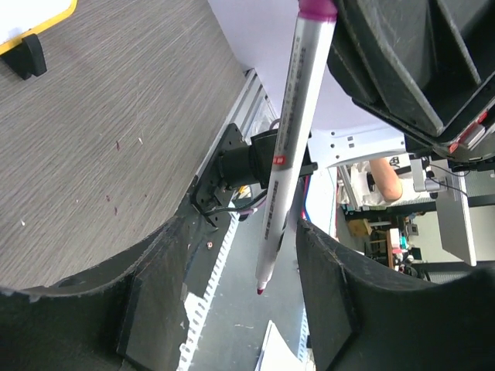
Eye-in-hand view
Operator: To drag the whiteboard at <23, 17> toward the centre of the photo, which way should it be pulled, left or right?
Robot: right
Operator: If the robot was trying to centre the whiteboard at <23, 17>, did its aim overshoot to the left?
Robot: no
